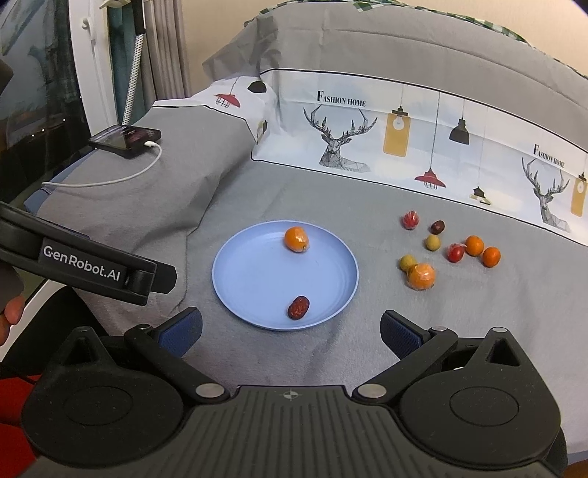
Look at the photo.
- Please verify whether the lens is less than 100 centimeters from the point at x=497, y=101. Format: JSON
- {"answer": true}
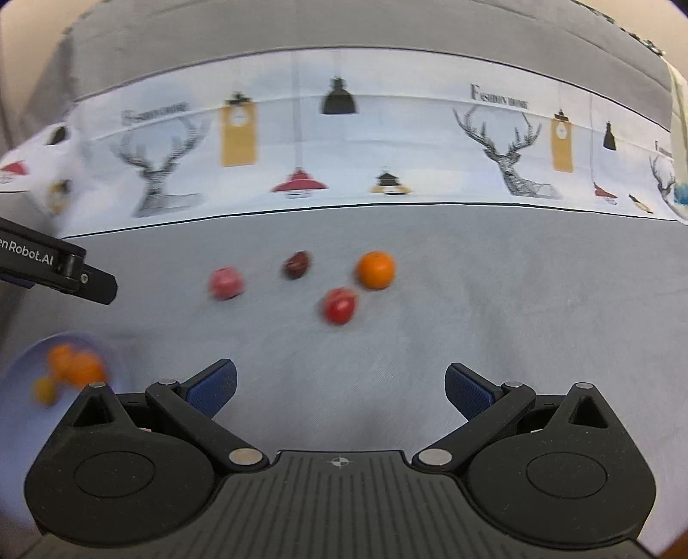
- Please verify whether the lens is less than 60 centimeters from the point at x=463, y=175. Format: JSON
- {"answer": true}
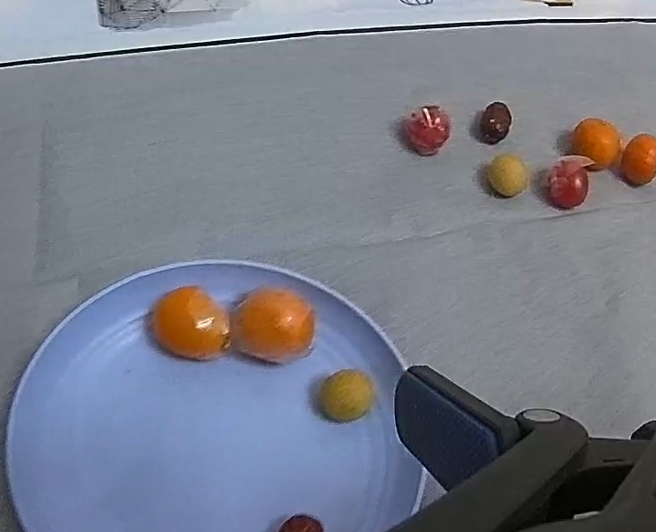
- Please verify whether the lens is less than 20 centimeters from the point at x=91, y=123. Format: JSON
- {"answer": false}
